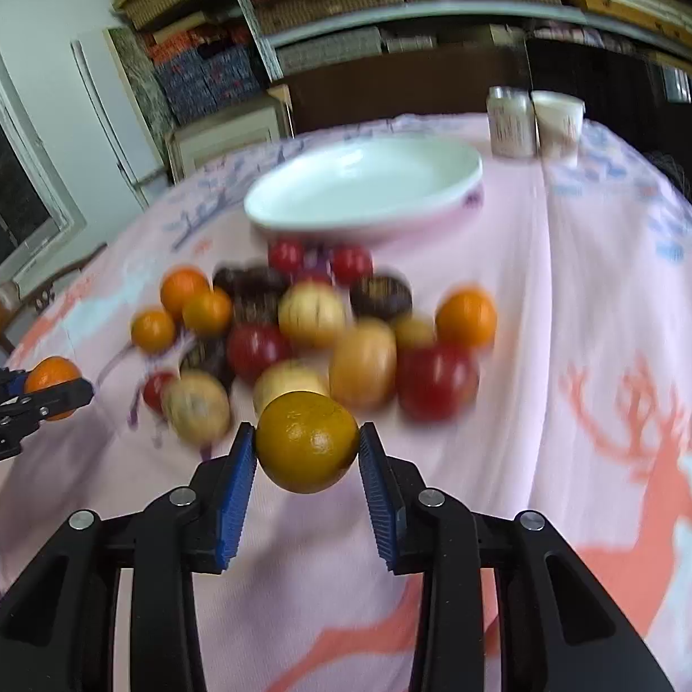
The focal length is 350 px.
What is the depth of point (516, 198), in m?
0.270
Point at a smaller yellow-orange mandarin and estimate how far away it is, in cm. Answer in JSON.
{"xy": [308, 443], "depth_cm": 10.6}
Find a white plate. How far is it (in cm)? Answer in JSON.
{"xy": [363, 187], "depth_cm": 35.6}
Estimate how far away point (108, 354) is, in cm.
29.5
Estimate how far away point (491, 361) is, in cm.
16.9
